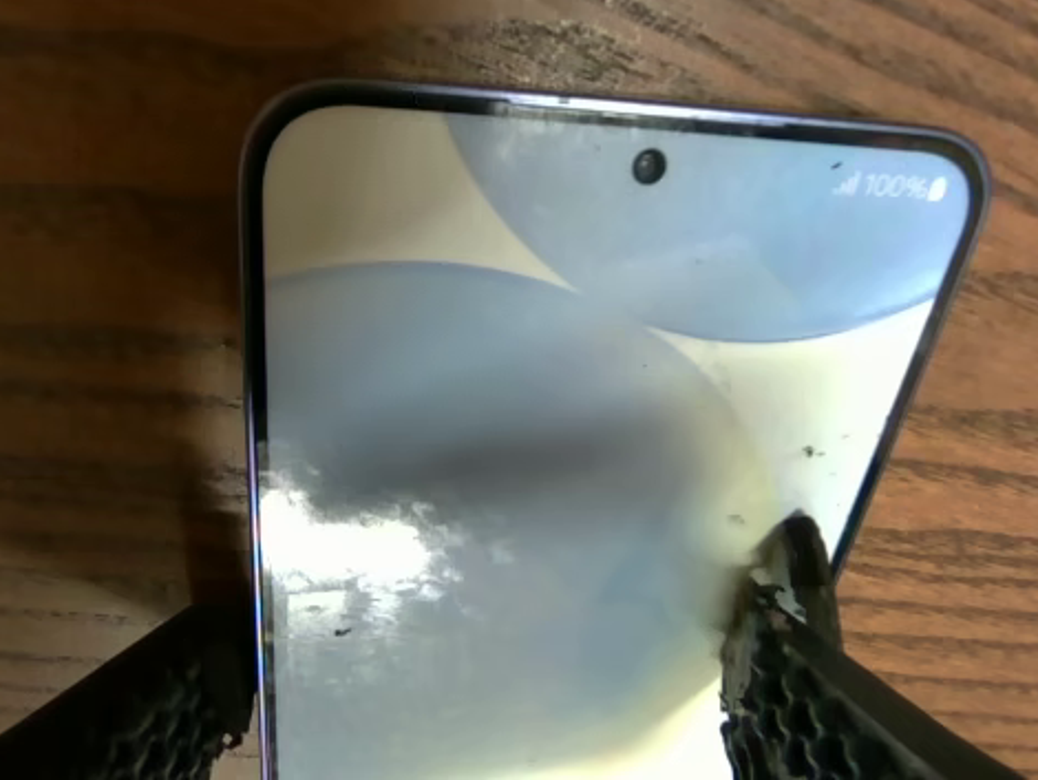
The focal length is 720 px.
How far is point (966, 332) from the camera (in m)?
0.093
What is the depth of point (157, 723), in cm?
7.1
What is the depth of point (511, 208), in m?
0.073
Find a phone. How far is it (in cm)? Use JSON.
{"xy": [597, 297], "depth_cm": 7.8}
